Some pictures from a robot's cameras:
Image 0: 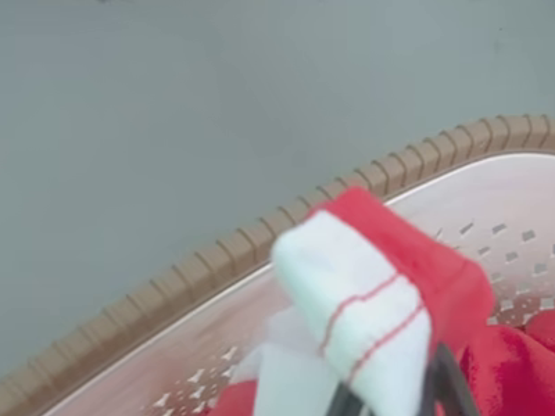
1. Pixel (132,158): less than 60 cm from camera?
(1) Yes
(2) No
(1) Yes
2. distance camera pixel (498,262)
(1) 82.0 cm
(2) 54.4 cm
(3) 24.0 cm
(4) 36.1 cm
(3) 24.0 cm
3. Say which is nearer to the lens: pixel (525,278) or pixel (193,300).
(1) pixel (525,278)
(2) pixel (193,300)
(2) pixel (193,300)
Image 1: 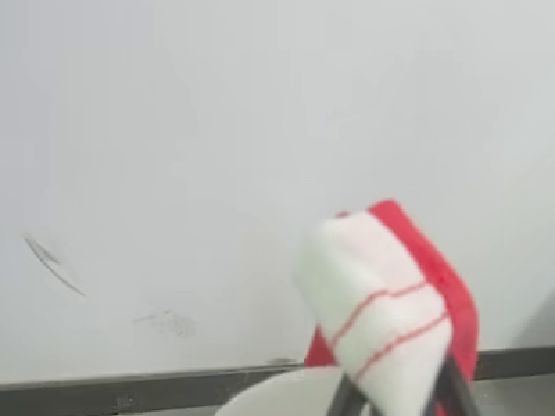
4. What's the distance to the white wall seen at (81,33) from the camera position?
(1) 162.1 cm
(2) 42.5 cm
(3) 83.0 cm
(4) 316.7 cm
(2) 42.5 cm
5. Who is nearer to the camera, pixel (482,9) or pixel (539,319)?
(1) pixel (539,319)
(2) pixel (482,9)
(2) pixel (482,9)
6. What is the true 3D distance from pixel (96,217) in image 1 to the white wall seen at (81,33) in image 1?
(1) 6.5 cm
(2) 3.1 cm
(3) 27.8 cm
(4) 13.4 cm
(4) 13.4 cm
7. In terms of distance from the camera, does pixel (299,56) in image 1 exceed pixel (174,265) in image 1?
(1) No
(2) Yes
(1) No
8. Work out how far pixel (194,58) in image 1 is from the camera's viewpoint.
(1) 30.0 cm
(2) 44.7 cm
(2) 44.7 cm
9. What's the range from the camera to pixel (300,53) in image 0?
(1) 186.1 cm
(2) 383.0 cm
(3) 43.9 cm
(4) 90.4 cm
(3) 43.9 cm
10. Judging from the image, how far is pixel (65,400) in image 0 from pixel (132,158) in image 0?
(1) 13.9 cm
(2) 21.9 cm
(2) 21.9 cm
